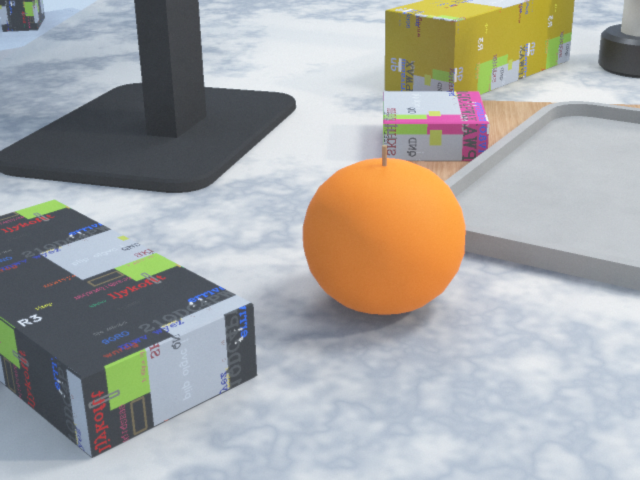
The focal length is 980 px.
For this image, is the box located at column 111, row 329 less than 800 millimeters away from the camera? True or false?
True.
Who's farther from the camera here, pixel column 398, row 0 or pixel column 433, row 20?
pixel column 398, row 0
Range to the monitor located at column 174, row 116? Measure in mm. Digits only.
725
